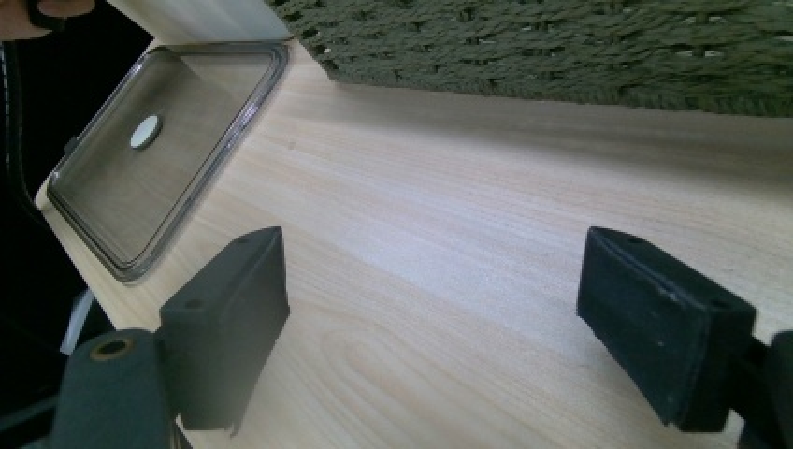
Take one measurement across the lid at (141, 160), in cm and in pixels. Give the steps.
Real span ~ 20.7 cm
Edge pixels: (86, 242), (222, 44)
Span in pixels = sqrt((222 - 86)**2 + (242 - 44)**2) = 240 px
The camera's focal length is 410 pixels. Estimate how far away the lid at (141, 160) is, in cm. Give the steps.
Distance from the camera = focal length * real span / span in pixels = 410 * 20.7 / 240 = 35.4 cm
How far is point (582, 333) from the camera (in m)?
0.12
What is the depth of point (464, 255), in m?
0.15
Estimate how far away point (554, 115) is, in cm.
16.0
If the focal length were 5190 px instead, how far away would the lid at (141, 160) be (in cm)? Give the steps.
Distance from the camera = focal length * real span / span in pixels = 5190 * 20.7 / 240 = 447.6 cm
